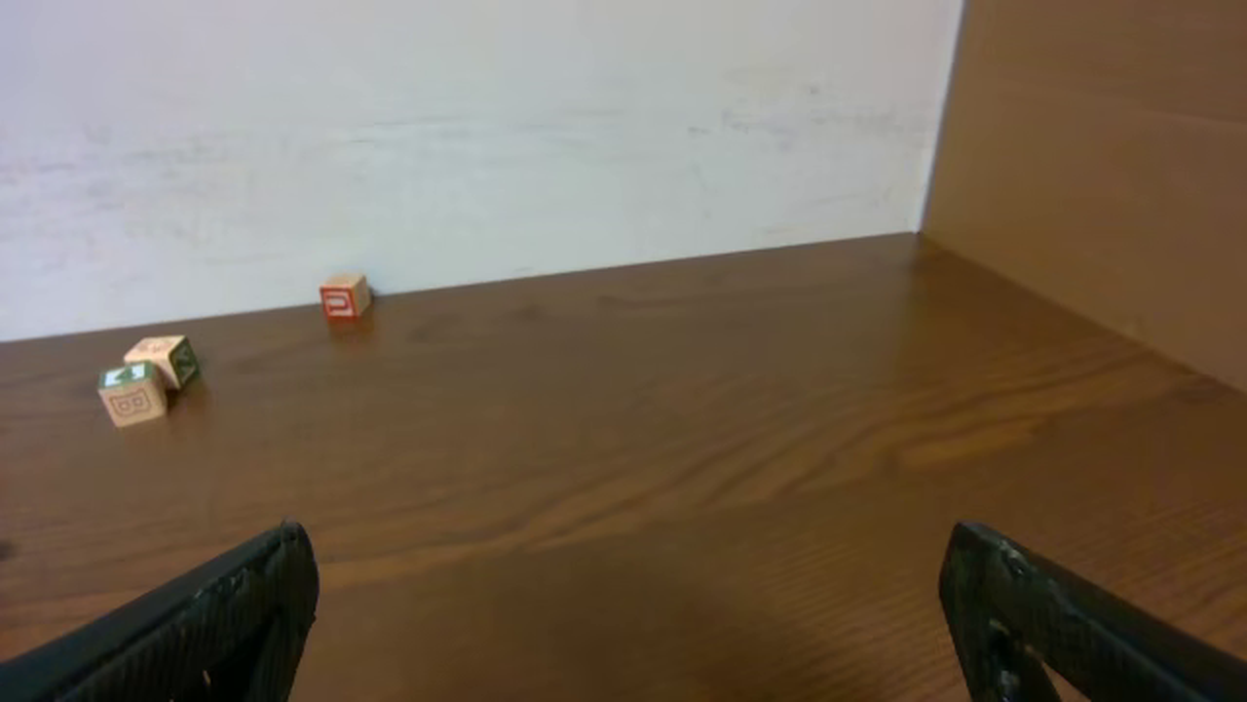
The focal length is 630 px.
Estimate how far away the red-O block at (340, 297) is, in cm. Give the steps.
Physical span ~ 3.9 cm
Edges: (321, 301), (369, 293)
Apparent span = sqrt((369 - 321)**2 + (301 - 293)**2) = 49 px
Depth = focal length * physical span / apparent span = 630 * 3.9 / 49 = 50.1 cm
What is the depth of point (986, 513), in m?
0.34
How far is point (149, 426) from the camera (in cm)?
41.9
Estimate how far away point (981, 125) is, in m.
0.61
